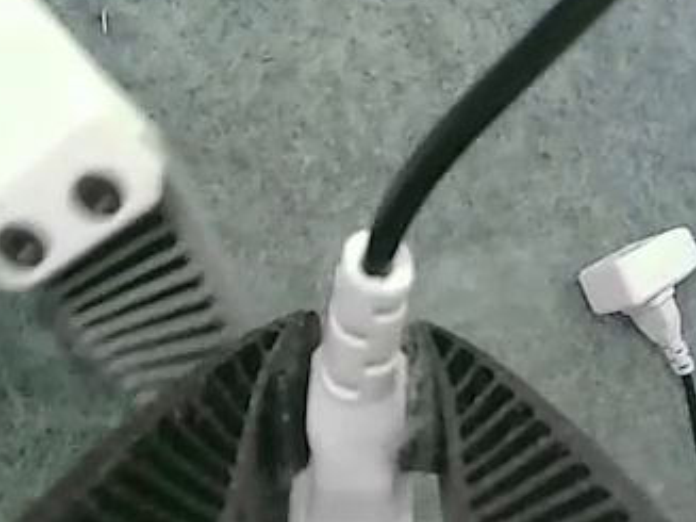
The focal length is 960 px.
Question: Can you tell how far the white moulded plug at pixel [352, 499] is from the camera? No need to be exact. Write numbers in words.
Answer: Five inches

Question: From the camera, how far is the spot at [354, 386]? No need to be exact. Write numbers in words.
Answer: Four inches

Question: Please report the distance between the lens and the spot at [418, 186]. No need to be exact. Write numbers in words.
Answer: Four inches

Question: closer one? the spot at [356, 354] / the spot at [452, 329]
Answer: The spot at [356, 354]

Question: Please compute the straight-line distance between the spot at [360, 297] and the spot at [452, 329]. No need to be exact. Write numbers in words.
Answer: Eleven inches

